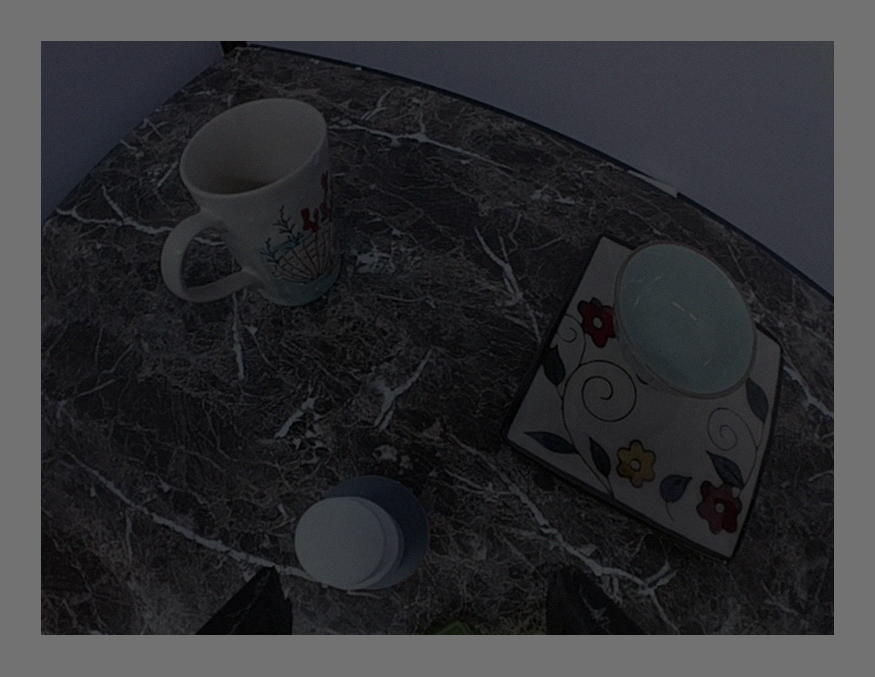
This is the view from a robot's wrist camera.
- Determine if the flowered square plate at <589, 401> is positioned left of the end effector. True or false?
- False
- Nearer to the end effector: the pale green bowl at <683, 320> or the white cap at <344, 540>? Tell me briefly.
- The white cap is nearer.
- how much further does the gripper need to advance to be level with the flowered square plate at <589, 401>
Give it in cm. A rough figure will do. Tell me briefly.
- 21 cm forward.
